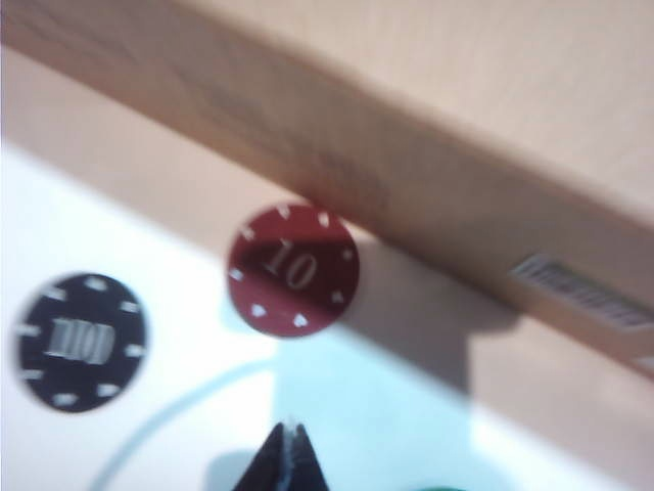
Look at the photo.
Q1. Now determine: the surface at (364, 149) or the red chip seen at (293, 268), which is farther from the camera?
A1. red chip seen at (293, 268)

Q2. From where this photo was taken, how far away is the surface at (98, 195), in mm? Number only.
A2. 141

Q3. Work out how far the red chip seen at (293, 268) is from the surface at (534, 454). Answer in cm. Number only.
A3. 8.0

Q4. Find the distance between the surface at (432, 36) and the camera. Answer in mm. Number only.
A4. 70

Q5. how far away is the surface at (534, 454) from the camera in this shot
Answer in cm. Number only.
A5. 12.0

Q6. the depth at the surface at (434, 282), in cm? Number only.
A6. 13.1

